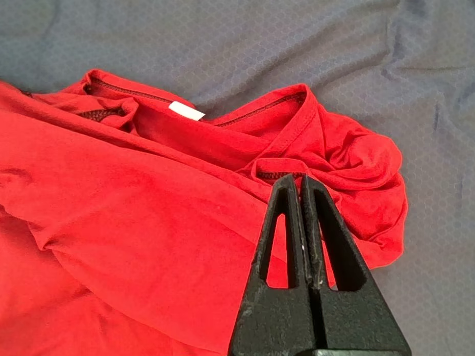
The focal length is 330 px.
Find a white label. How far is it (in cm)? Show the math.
Position in the image: (186, 110)
Edges: (170, 104), (201, 118)
Size in the image = √((201 − 170)² + (118 − 104)²) = 34 px
Physical size ≈ 3.0 cm
Distance = focal length × physical size / size in the image = 330 × 3.0 / 34 = 29.1 cm
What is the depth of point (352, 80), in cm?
33.6
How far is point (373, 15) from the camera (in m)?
0.34
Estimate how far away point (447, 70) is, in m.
0.33
